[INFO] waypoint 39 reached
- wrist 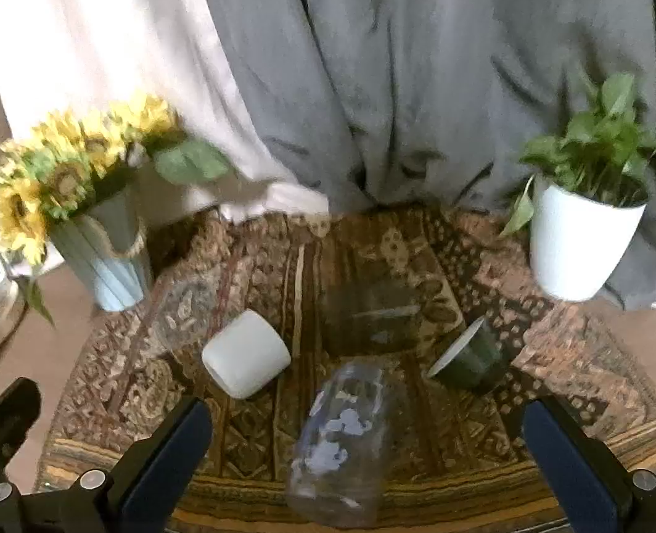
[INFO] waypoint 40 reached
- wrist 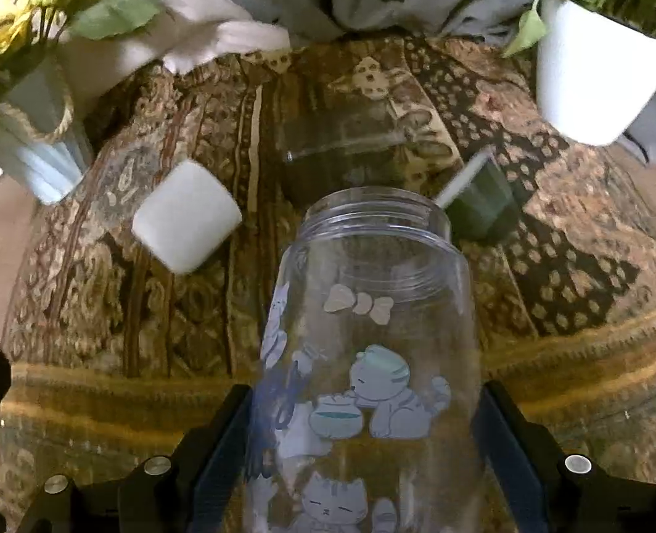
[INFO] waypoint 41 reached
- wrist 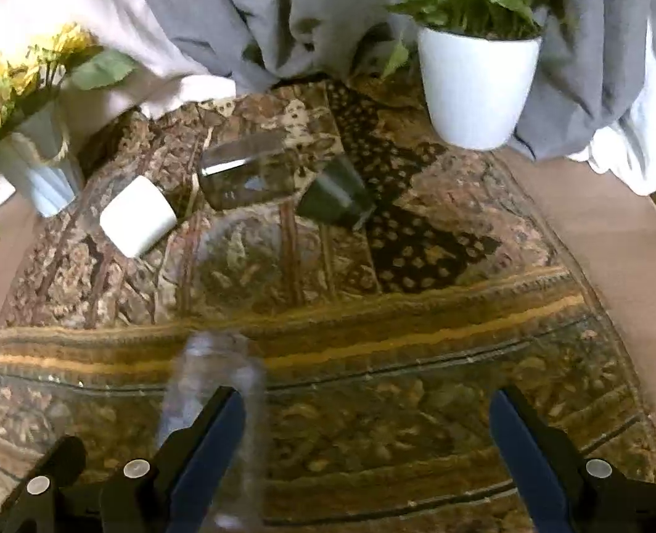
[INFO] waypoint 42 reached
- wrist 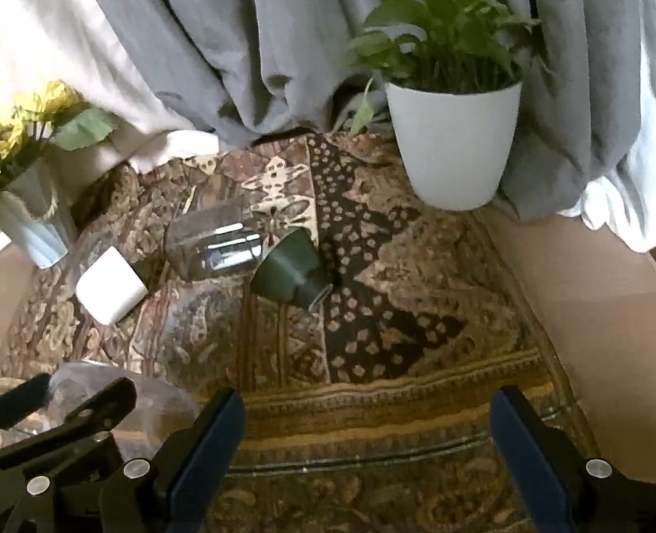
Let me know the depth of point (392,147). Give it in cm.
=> 50.2 cm
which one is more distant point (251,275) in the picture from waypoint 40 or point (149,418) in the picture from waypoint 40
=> point (251,275) in the picture from waypoint 40
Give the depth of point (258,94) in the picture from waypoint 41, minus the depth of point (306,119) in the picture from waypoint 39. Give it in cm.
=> 8.2 cm
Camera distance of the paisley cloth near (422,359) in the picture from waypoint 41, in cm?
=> 26.5 cm
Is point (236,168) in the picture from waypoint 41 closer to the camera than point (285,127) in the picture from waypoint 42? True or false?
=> true
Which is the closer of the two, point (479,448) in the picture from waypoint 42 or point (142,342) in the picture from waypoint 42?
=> point (479,448) in the picture from waypoint 42
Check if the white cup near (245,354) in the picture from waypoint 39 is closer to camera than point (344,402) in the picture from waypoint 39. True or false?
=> false
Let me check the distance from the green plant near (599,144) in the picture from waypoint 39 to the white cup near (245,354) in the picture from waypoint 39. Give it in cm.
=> 39.2 cm
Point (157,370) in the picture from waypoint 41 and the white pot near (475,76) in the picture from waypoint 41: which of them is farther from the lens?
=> the white pot near (475,76) in the picture from waypoint 41
